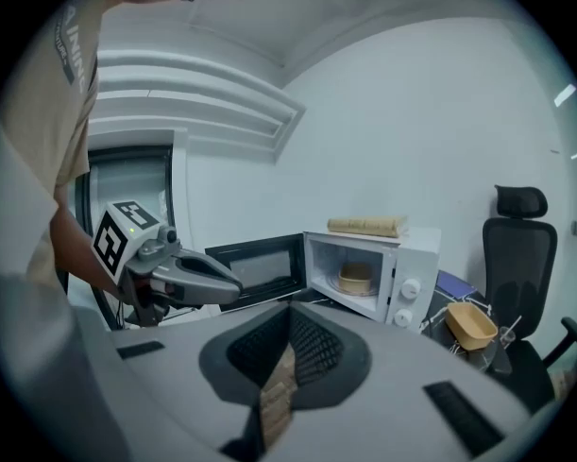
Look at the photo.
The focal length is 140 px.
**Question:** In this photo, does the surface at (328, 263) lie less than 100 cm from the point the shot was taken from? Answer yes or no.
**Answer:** yes

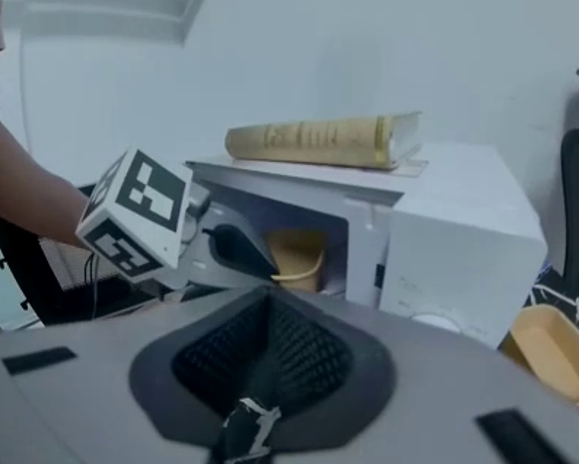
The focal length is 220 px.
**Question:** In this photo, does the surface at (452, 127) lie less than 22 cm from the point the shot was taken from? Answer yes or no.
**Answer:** no

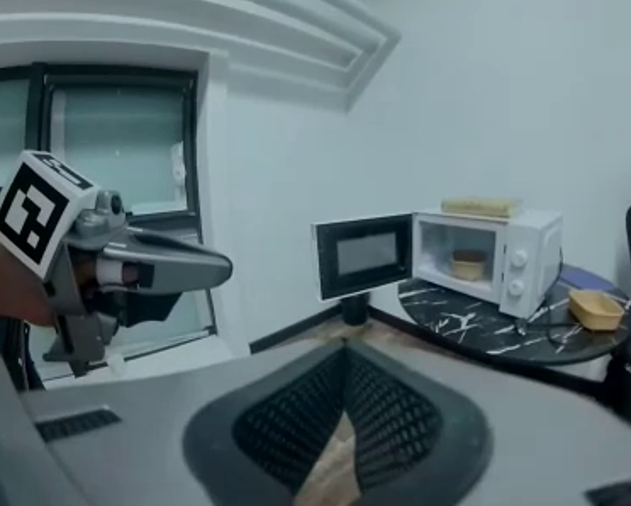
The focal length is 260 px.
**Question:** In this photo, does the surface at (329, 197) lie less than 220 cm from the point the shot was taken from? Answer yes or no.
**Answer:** yes

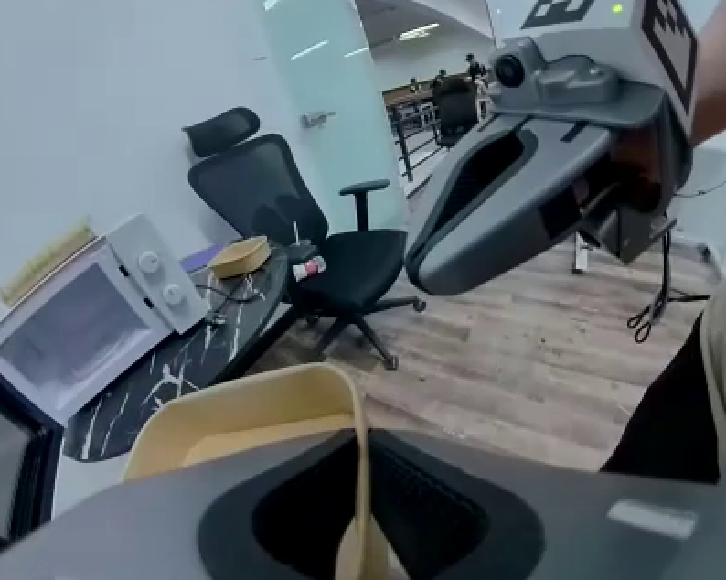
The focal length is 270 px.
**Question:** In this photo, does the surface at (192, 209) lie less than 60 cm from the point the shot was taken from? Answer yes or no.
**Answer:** no

